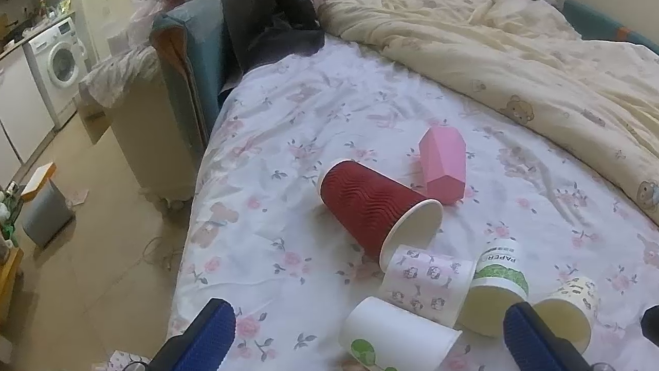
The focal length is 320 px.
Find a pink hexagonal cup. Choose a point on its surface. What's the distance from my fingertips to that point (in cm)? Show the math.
Where the fingertips would meet: at (367, 295), depth ≈ 13.1 cm
Pink hexagonal cup: at (442, 145), depth ≈ 40.0 cm
Forward = object depth - fingertip depth = 40.0 - 13.1 = 26.9 cm
Right of the fingertips ≈ 9.7 cm
Down from the fingertips ≈ -12.2 cm
Total distance = √(forward² + right² + down²) = √(26.9² + 9.7² + (-12.2)²) = 31.1 cm
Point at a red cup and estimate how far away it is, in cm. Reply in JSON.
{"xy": [385, 215], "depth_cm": 28.3}
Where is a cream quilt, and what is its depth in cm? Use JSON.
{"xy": [607, 101], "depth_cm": 52.9}
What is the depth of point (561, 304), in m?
0.237
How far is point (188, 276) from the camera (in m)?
0.285
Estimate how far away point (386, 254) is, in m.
0.280
